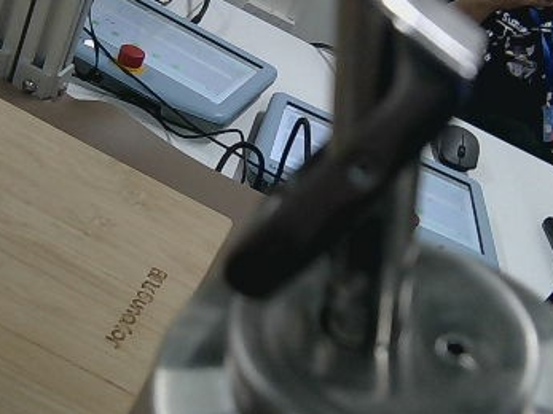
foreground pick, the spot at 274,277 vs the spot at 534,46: the spot at 274,277
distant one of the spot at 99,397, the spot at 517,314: the spot at 99,397
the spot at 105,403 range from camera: 13.6 in
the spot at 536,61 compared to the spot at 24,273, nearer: the spot at 24,273
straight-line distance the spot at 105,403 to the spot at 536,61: 62.1 in
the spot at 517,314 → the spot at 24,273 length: 11.2 in
